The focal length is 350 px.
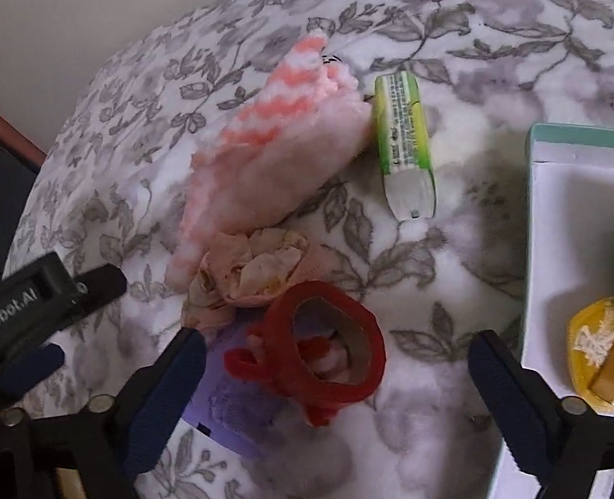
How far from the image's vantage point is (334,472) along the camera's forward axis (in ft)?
0.484

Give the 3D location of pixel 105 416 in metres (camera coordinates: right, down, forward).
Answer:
(-0.046, 0.038, 0.064)

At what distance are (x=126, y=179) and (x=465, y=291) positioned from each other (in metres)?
0.296

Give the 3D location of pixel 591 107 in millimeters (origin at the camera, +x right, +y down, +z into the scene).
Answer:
(170, -84, 147)

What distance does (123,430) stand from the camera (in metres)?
0.063

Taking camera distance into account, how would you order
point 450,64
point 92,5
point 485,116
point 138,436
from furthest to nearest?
point 92,5
point 450,64
point 485,116
point 138,436

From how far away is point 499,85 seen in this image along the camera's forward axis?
0.589ft

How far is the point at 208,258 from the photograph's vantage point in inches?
6.87

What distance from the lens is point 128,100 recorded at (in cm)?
40.8

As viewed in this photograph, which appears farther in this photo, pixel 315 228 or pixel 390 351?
pixel 315 228

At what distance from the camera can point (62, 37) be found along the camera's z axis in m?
0.555

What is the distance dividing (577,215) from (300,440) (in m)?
0.179

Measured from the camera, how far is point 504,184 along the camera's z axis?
160mm

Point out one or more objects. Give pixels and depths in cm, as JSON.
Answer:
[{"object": "crumpled pink cloth", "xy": [253, 269], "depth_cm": 17.0}, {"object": "white tray", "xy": [545, 229], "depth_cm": 14.1}, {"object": "floral blanket", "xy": [527, 18], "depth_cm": 18.3}, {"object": "green tissue pack", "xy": [401, 138], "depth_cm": 14.3}]

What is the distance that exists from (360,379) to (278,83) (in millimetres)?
147

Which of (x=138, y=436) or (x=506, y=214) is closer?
(x=138, y=436)

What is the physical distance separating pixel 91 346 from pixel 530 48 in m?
0.419

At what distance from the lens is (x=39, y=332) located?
0.096 m
